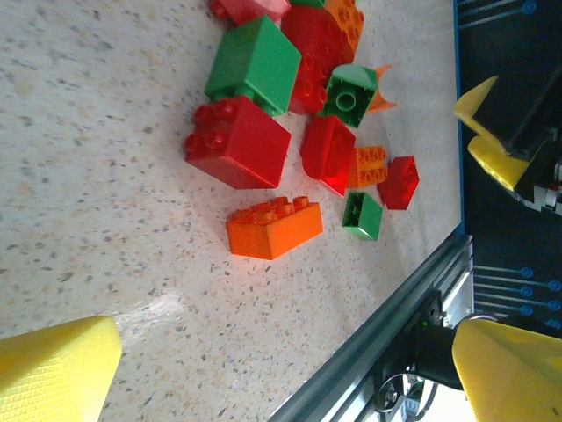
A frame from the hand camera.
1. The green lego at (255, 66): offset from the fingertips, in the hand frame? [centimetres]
It needs 1.6 cm to the left, 6.0 cm up and 10.8 cm forward.
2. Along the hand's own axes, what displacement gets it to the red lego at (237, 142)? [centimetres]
To get to the red lego at (237, 142): 2.3 cm to the left, 3.0 cm up and 8.5 cm forward.
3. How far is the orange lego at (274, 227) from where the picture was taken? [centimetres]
Roughly 17.5 cm from the viewpoint.
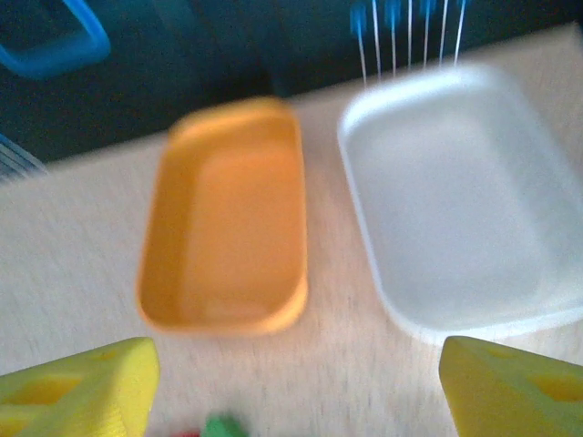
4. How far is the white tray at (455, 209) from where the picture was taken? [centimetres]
Roughly 34.8 cm from the viewpoint.
